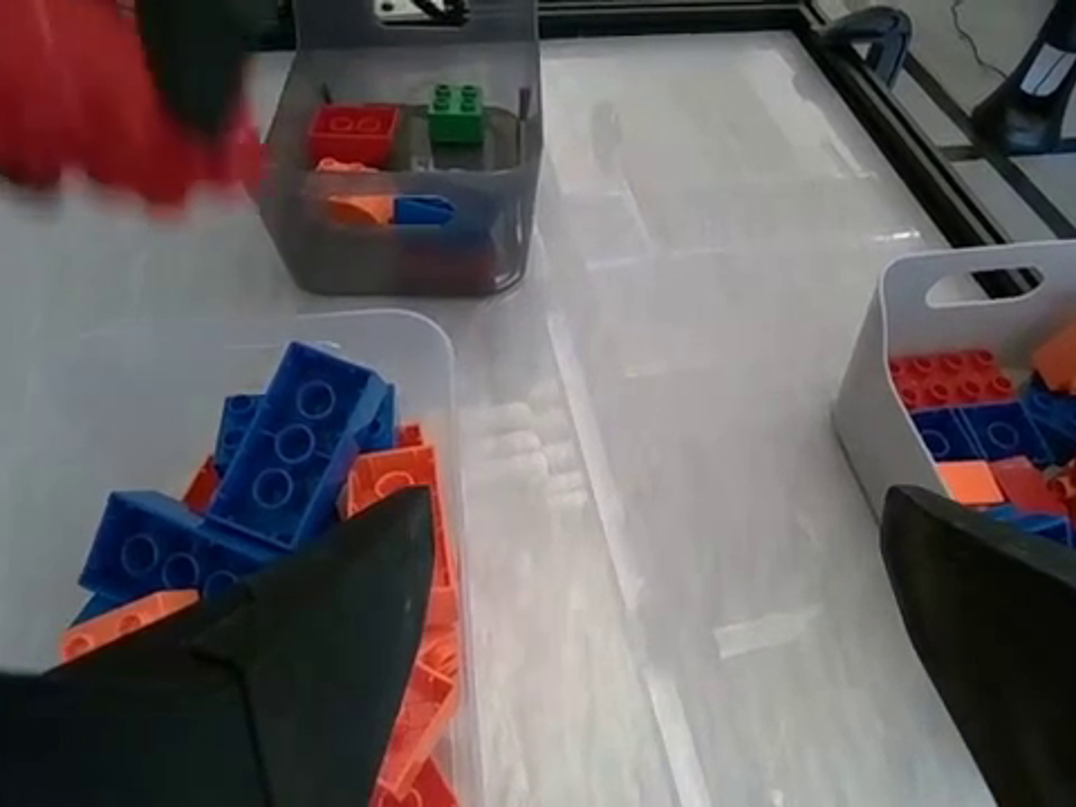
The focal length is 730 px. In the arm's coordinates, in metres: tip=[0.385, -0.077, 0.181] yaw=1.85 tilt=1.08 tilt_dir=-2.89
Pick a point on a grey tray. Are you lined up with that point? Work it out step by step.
Grey tray: pixel (404, 247)
Spot straight below the gripper: below the picture
Offset right in the picture ≈ -0.094 m
Offset up in the picture ≈ 0.239 m
Picture right, in the arm's axes = (cos(yaw), sin(yaw)) = (cos(1.85), sin(1.85)) = (-0.276, 0.961)
Picture up, in the arm's axes = (-sin(yaw), cos(yaw)) = (-0.961, -0.276)
Move = offset right × picture right + offset up × picture up = -0.094 × (-0.276, 0.961) + 0.239 × (-0.961, -0.276) = (-0.204, -0.156) m
New position = tip + move = (0.385, -0.077) + (-0.204, -0.156) = (0.181, -0.233) m
Distance to move = √((-0.204)² + (-0.156)²) = 0.257 m
Lined up (within 0.02 m)? 0.257 ≥ 0.02, so no
